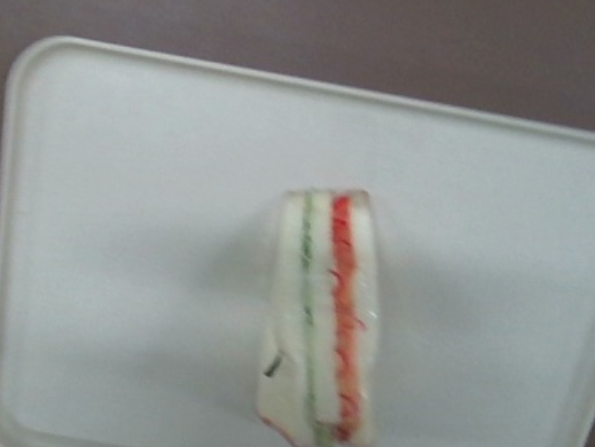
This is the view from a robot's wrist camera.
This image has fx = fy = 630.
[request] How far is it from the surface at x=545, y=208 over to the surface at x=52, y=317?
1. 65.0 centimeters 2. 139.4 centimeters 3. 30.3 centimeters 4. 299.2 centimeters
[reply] 3
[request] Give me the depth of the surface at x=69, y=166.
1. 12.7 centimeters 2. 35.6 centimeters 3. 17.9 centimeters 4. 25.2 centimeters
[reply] 2
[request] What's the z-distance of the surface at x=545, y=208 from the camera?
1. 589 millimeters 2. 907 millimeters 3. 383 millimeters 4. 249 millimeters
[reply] 3
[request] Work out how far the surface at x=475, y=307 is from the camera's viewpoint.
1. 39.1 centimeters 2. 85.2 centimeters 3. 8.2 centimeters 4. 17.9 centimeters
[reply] 1
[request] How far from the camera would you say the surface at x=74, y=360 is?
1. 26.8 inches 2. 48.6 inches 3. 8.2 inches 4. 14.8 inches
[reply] 4
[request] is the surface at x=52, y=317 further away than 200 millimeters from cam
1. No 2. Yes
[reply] 2
